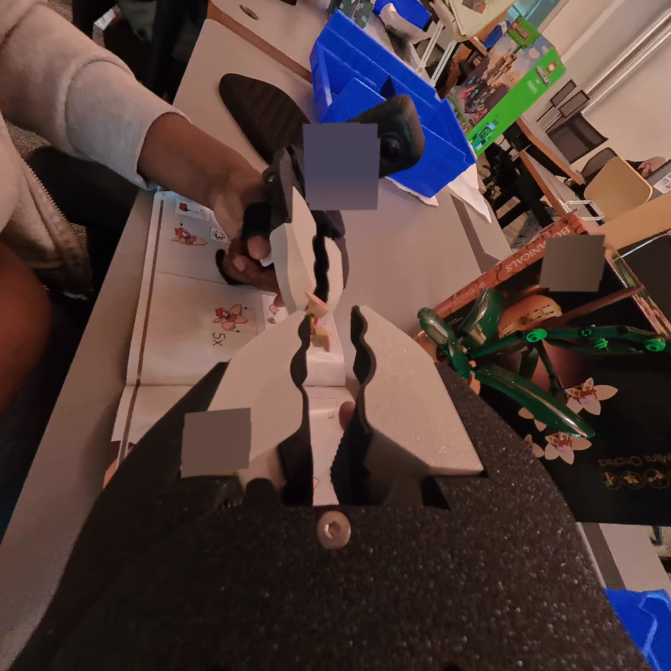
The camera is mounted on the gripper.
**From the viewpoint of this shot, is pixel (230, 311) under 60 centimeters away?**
Yes.

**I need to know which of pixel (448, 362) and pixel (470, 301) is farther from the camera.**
Pixel (470, 301).

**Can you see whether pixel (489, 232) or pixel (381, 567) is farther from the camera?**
Pixel (489, 232).

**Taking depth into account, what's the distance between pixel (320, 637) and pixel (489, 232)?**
82.4 centimeters.

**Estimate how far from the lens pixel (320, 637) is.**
3.8 centimeters.

